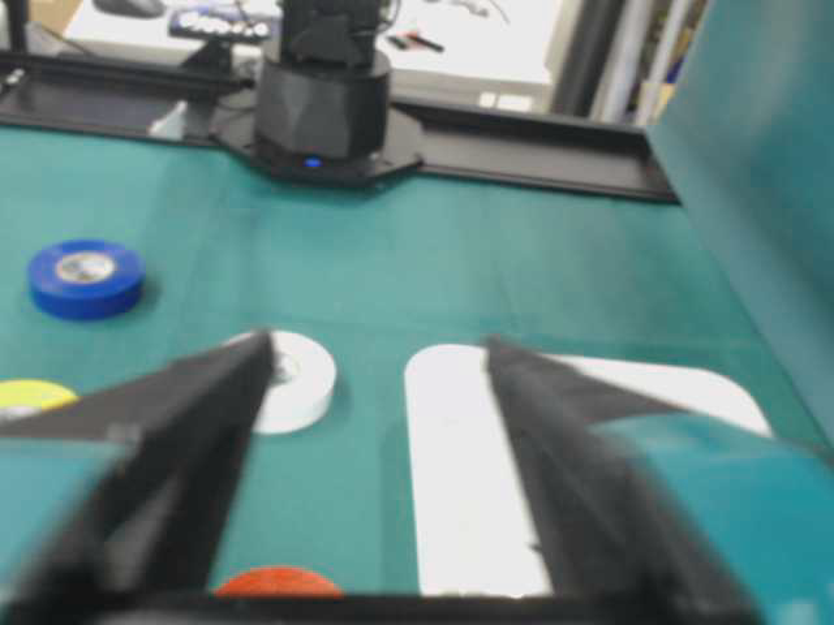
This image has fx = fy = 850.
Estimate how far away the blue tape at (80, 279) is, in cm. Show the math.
True size: about 7.2 cm
Edge pixels: (29, 279), (143, 279)
Size in pixels = 143 - 29 = 114 px
Distance from the camera = focal length * true size / size in pixels = 850 * 7.2 / 114 = 53.7 cm
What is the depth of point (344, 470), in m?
0.488
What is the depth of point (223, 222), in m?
0.696
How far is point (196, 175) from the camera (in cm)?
75.5
